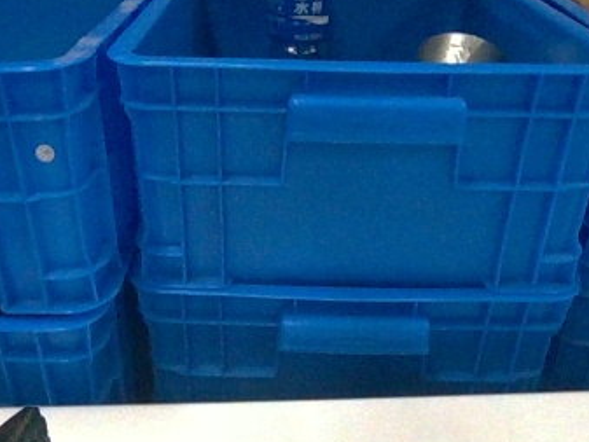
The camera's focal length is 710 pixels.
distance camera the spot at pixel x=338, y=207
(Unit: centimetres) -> 45.3 cm
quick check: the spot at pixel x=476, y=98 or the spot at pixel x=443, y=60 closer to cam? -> The spot at pixel x=476, y=98
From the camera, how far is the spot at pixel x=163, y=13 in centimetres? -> 53.7 cm
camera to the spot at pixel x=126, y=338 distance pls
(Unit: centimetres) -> 50.7 cm
